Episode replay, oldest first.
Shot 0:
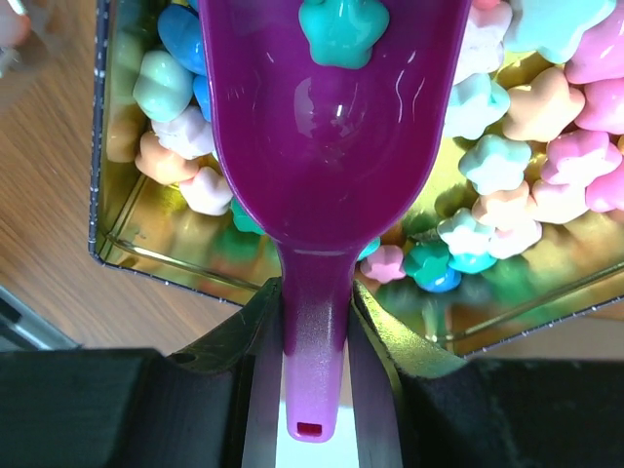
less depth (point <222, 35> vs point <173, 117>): Point <222, 35>.
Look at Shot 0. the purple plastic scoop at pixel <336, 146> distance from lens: 102 mm.
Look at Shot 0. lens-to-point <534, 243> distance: 176 mm.
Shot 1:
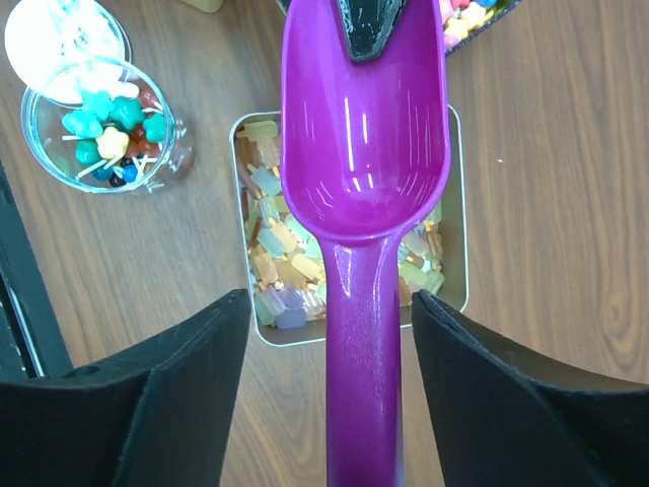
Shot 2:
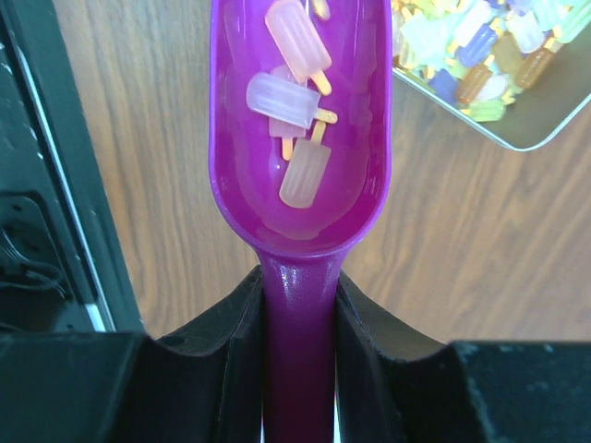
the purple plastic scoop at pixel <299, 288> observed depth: 112 mm.
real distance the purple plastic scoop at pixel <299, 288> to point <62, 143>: 254 mm.
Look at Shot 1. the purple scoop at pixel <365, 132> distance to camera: 155 mm.
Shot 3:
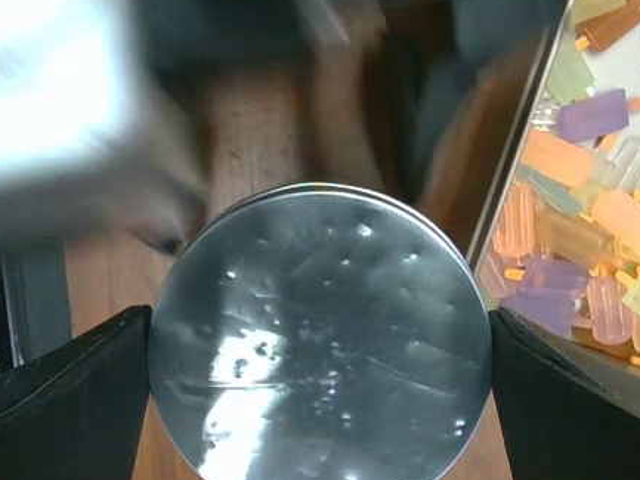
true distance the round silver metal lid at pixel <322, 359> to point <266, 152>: 117 mm.
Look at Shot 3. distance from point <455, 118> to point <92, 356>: 112 mm.
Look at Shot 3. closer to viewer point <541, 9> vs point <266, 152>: Point <541, 9>.
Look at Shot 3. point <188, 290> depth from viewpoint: 132 mm.
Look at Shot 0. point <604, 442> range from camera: 29 mm.
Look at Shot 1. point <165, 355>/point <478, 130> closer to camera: Point <165, 355>.
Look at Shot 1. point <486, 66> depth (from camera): 380 mm.
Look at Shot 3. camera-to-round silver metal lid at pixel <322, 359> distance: 134 mm.
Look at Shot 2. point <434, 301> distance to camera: 420 mm.
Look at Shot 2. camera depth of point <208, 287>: 362 mm.
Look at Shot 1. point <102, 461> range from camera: 60 mm.
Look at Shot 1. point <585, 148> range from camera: 410 mm.
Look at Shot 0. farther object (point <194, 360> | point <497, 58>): Point <497, 58>.
